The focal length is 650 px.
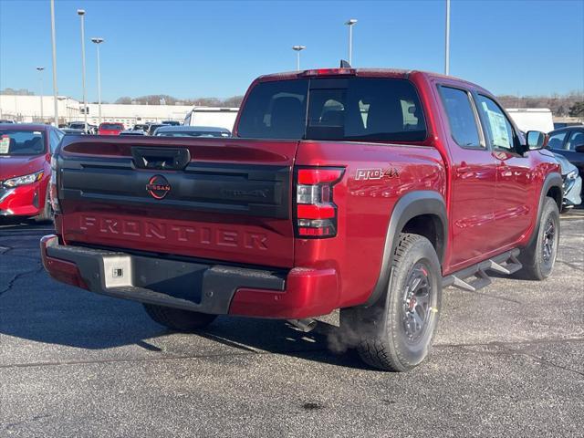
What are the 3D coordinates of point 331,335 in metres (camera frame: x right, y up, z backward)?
(0.27, -0.78, -4.38)

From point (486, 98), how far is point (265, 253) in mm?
3357

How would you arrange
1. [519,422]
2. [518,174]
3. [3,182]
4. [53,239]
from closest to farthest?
[519,422] < [53,239] < [518,174] < [3,182]

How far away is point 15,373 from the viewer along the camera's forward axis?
429cm

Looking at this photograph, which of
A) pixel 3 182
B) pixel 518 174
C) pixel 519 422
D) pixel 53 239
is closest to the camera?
pixel 519 422

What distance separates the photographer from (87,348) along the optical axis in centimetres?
479

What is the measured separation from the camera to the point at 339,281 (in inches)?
140

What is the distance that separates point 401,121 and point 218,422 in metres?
2.60

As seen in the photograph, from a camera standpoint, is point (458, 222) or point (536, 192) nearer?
point (458, 222)

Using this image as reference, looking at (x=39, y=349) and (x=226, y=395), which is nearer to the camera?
(x=226, y=395)

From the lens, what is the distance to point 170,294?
152 inches

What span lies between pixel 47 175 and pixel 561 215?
9.43 meters

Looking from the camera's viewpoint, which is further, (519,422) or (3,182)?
(3,182)

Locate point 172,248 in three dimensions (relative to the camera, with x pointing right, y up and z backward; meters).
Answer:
(-0.72, -0.18, -3.88)

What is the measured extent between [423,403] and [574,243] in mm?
6691

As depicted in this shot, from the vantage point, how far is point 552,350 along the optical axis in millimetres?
4840

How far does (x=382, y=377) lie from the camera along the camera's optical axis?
4.29m

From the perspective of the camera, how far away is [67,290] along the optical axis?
257 inches

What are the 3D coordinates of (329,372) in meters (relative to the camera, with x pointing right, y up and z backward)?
(0.25, -1.02, -4.34)

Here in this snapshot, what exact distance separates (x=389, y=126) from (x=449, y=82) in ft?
2.33

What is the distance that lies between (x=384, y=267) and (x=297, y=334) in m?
1.48

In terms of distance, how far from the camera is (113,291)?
13.0ft

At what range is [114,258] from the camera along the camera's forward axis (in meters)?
3.98
